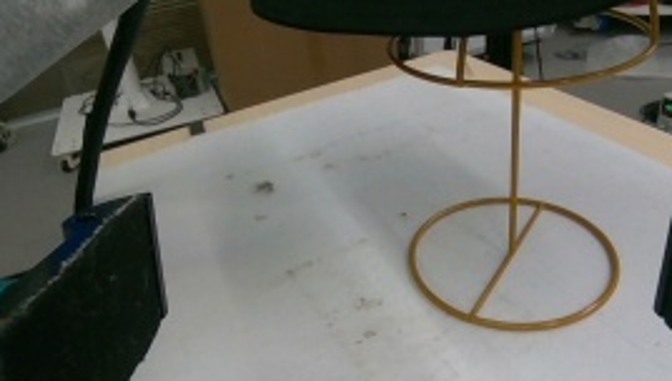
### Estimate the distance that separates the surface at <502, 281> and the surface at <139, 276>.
I get 365 millimeters.

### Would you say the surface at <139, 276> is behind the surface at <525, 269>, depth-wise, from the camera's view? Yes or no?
No

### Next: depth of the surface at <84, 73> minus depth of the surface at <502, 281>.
The surface at <84, 73> sits 2482 millimeters further back.

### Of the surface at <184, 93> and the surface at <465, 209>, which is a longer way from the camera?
Farther: the surface at <184, 93>

